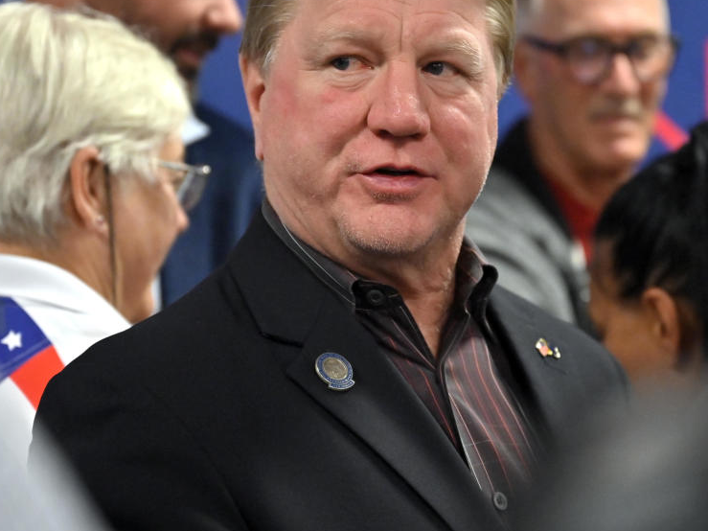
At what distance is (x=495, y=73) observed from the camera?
6.12 ft

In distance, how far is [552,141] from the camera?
353 cm

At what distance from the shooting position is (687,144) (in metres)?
2.40

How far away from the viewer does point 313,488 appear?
153 centimetres

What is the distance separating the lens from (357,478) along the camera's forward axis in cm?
155

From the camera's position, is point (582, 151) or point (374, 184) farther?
point (582, 151)

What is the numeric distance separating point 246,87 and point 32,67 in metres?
0.49

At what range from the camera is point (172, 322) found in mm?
1653

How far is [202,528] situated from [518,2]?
2435 millimetres

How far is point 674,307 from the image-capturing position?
7.65ft

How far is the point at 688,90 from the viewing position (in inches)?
143

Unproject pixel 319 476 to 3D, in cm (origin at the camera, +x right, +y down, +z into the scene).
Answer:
(-4, 22, 154)

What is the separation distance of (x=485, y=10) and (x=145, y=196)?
783mm

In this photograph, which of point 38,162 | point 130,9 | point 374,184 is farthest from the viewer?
point 130,9

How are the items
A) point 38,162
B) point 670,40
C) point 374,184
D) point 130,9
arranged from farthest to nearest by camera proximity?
point 670,40 → point 130,9 → point 38,162 → point 374,184

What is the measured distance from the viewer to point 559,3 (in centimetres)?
355

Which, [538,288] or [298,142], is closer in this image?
[298,142]

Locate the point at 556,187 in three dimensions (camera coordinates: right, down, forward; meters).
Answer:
(0.49, -0.19, 3.53)

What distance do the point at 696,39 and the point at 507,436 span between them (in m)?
2.20

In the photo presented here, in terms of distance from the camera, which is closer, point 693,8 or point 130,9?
point 130,9

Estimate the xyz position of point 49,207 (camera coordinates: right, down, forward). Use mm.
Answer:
(-457, -87, 2233)

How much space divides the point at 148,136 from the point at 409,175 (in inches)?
27.4

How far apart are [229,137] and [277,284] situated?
151 cm
